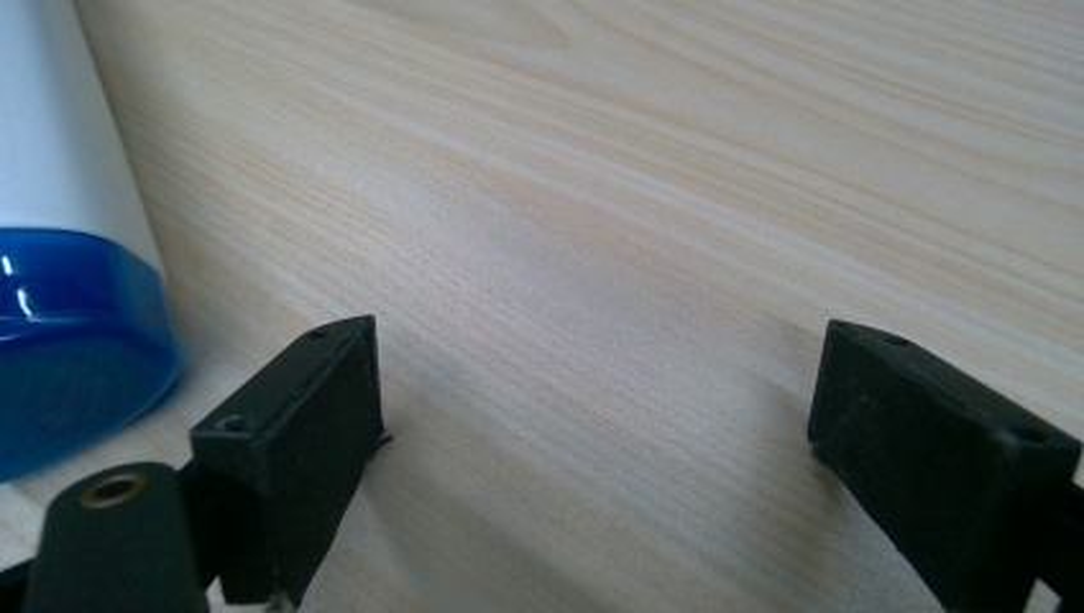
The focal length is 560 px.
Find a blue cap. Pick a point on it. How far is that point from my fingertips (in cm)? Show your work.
Where the fingertips would meet: pixel (585, 338), depth ≈ 11.2 cm
Blue cap: pixel (88, 343), depth ≈ 8.6 cm
Forward = object depth - fingertip depth = 8.6 - 11.2 = -2.6 cm
Right of the fingertips ≈ -7.9 cm
Down from the fingertips ≈ -0.1 cm
Total distance = √(forward² + right² + down²) = √((-2.6)² + (-7.9)² + (-0.1)²) = 8.3 cm
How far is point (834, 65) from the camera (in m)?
0.15
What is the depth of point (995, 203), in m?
0.13
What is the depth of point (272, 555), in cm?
6.1
